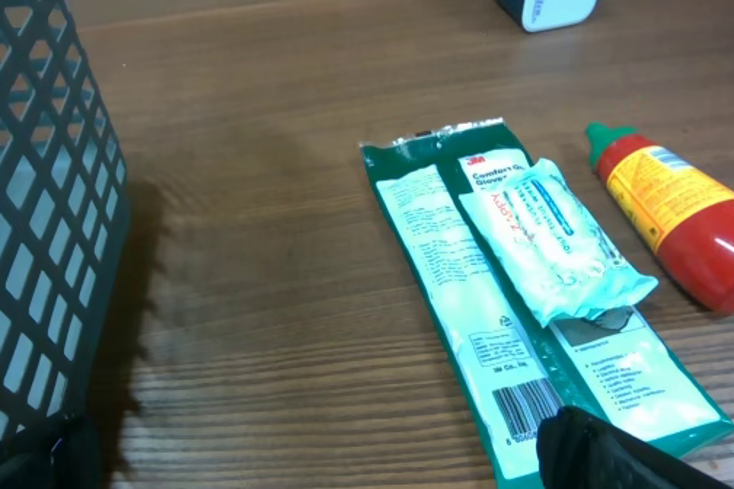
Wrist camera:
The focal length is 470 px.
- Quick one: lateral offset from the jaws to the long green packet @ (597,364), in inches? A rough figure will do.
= 6 right
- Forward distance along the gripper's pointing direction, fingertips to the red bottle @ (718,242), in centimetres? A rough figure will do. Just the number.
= 19
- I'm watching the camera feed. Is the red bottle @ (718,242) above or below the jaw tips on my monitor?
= above
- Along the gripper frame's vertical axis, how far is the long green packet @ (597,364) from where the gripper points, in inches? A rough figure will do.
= 4 down
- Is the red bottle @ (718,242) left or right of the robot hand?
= right
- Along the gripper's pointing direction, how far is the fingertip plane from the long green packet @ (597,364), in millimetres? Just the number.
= 157
